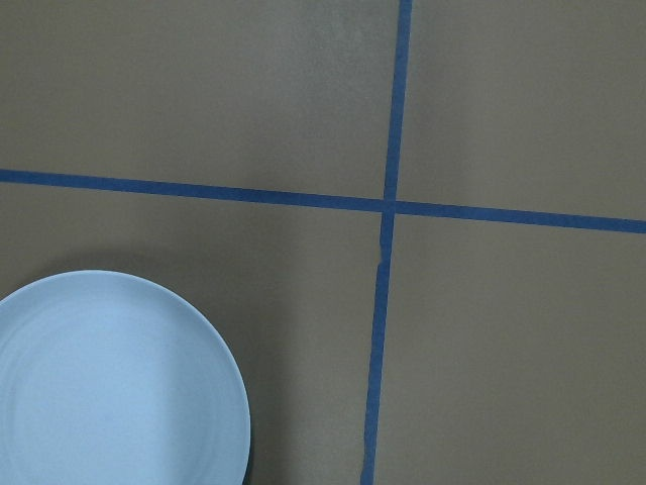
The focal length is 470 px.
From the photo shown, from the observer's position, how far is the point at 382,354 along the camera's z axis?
36.6 centimetres

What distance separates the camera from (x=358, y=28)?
0.375 metres

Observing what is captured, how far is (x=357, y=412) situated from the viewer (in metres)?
0.365

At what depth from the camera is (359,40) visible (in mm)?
375

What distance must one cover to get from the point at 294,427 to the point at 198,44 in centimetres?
31.4

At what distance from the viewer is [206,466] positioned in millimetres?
359

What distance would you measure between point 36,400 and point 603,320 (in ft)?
1.467

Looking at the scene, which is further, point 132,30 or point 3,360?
point 132,30

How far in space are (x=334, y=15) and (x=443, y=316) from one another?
25.6cm

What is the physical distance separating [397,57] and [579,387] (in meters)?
0.299

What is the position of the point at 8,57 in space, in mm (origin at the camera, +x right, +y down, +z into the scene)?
(-254, -148, 374)

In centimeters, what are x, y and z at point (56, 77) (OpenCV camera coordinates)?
(-21.5, -13.2, 37.3)

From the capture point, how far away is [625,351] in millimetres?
367

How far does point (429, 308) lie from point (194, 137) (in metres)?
0.231

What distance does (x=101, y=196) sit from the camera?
371 millimetres

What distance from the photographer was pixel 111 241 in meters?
0.370

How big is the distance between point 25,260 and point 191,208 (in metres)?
0.138

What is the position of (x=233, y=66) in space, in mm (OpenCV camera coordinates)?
(-72, -140, 374)

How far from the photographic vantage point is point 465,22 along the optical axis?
375 mm
